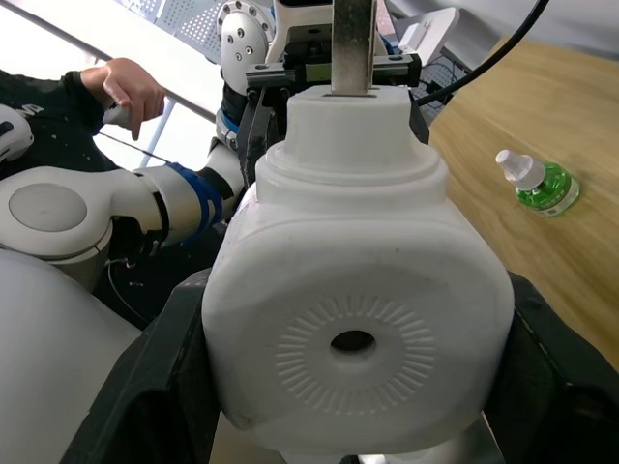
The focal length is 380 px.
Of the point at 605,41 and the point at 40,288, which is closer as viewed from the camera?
the point at 40,288

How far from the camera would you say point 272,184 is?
6.8 cm

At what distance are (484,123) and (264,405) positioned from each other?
0.526 metres

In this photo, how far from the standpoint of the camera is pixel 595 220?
1.063 ft

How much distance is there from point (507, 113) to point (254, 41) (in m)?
0.348

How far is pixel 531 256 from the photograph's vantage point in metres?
0.365

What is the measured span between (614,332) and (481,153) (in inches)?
10.84

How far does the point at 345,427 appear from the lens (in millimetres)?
78

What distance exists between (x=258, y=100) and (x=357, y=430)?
14.2 centimetres

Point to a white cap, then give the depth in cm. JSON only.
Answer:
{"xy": [521, 168], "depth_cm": 33.6}

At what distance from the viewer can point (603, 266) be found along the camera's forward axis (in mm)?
304

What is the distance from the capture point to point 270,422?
3.03 inches

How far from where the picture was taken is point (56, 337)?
185mm

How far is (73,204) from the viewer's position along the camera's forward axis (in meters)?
0.242

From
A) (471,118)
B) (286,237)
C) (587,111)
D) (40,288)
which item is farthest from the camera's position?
(471,118)

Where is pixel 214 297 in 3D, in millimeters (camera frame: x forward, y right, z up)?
(65, -16, -11)

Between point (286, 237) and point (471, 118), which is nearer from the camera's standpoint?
point (286, 237)

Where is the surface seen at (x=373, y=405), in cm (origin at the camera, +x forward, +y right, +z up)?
(7.7, 1.3, -3.6)
